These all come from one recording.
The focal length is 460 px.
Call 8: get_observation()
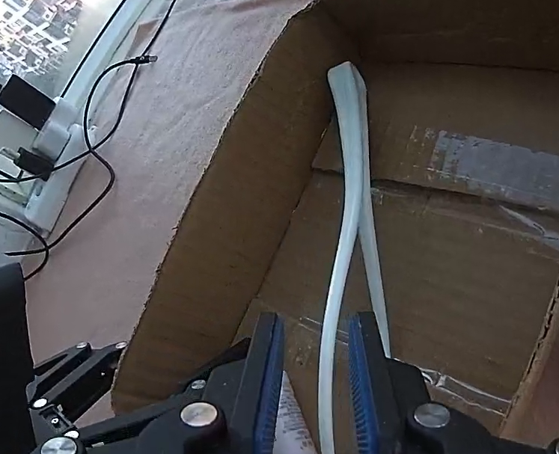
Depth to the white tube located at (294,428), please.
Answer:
~19.5 centimetres.
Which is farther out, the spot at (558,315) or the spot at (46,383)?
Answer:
The spot at (46,383).
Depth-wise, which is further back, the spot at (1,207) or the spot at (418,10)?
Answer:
The spot at (1,207).
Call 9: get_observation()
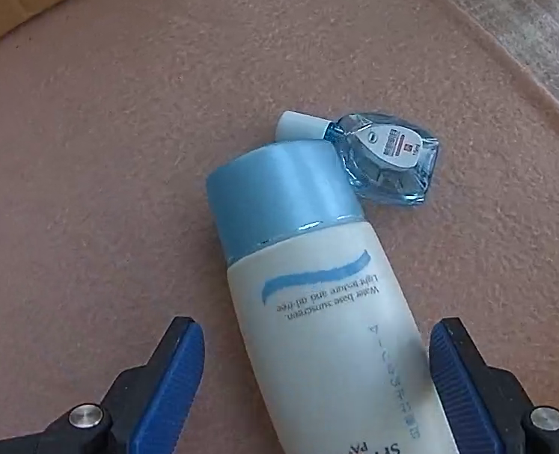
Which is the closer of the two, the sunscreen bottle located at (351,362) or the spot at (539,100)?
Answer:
The sunscreen bottle located at (351,362).
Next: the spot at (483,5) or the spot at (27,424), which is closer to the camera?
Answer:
The spot at (27,424).
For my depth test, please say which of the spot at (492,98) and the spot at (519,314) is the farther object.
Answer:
The spot at (492,98).
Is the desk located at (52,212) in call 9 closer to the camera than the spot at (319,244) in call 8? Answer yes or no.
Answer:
Yes.
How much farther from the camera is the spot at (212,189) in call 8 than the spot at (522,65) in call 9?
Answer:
4.9 centimetres.
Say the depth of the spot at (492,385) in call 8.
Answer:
~16.4 centimetres.
